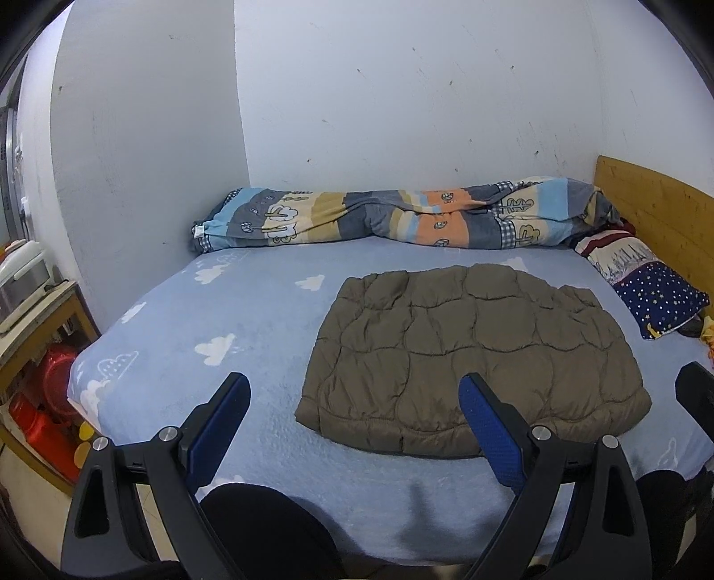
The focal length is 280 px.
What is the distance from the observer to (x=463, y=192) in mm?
943

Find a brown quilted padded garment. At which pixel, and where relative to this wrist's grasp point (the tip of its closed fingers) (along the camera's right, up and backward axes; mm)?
[473, 353], offset (146, -32, -181)

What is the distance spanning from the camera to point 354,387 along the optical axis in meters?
0.316

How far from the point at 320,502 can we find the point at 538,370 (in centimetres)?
30.6

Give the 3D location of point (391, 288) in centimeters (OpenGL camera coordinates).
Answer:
(5.8, 1.7, -44.5)

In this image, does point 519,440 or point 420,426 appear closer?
point 519,440

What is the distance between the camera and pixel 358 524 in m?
0.234

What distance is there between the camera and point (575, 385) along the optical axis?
0.251 m

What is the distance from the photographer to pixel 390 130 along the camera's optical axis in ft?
3.638

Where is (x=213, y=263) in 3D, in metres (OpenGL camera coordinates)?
(-0.502, 0.125, -0.878)

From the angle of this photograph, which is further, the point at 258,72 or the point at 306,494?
the point at 258,72

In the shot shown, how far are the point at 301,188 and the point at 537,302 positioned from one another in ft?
4.161

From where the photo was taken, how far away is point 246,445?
31.8 cm

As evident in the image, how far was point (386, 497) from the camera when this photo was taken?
26.0 cm

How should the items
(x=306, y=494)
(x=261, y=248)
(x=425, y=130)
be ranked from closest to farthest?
(x=306, y=494), (x=261, y=248), (x=425, y=130)

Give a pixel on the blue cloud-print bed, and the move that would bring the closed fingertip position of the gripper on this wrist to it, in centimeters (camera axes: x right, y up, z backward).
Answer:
(214,321), offset (-32.5, -1.9, -44.7)

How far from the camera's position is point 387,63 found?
0.916 meters

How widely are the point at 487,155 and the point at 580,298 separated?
993 millimetres

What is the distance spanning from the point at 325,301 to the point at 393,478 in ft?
1.354

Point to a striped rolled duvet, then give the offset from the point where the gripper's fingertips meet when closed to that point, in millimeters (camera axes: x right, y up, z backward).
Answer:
(402,219), offset (154, 294, -731)
